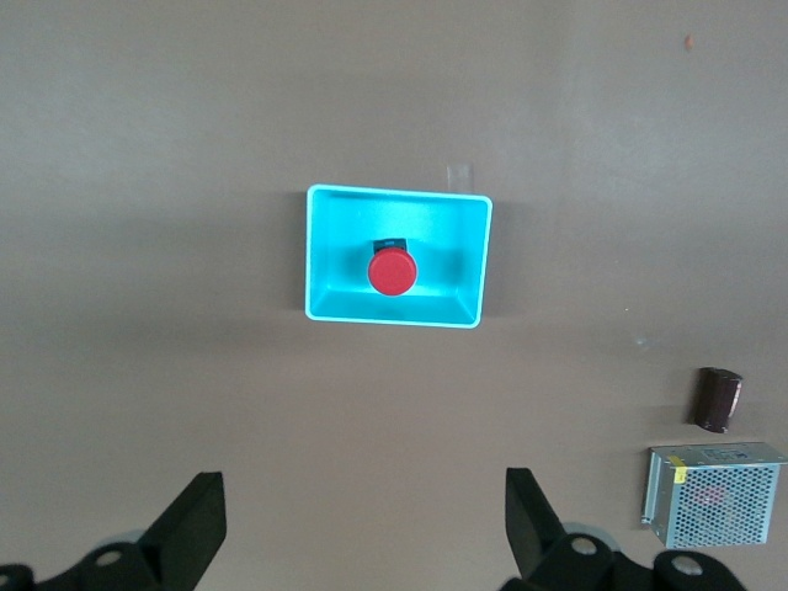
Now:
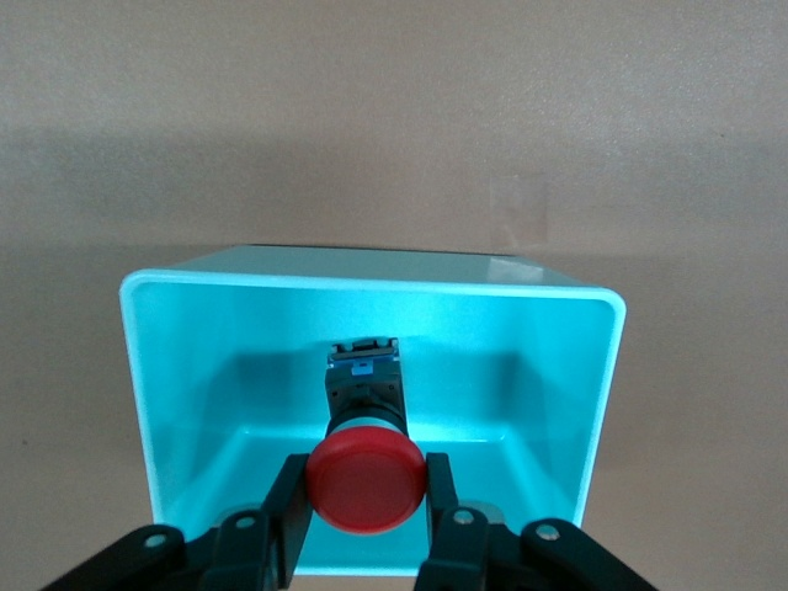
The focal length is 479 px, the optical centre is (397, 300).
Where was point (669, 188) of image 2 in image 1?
[528, 170]
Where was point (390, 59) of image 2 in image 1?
[405, 113]
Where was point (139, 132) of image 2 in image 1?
[295, 141]
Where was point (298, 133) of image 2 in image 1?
[364, 143]
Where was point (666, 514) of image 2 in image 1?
[544, 343]
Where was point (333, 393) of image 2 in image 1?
[379, 249]
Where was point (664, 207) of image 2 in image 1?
[526, 179]
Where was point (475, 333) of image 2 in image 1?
[442, 238]
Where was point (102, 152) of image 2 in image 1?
[278, 149]
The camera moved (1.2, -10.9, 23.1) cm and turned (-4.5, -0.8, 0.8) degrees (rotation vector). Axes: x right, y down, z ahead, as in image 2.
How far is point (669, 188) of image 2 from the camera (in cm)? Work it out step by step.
Match in image 1: (528, 170)
Lens distortion: small
With the camera's turn undone = (528, 170) rotated by (4.5, 0.8, -0.8) degrees = (536, 126)
Disparity in x = 536 − 669 = -133 px
Pixels from centre = 536 − 397 = 139 px
Depth = (focal length × move right − pixels from centre × move ahead) ÷ disparity = (479 × 1.2 − 139 × 23.1) ÷ (-133) = (574.8 − 3210.9) ÷ (-133) = -2636.1 ÷ (-133) = 19.8 cm
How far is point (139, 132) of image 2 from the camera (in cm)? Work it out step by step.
Match in image 1: (295, 141)
Lens distortion: small
With the camera's turn undone = (295, 141) rotated by (4.5, 0.8, -0.8) degrees = (297, 100)
Disparity in x = 297 − 139 = 158 px
Pixels from centre = 297 − 397 = -100 px
Depth = (focal length × move right − pixels from centre × move ahead) ÷ disparity = (479 × 1.2 − (-100) × 23.1) ÷ 158 = (574.8 − (-2310)) ÷ 158 = 2884.8 ÷ 158 = 18.3 cm
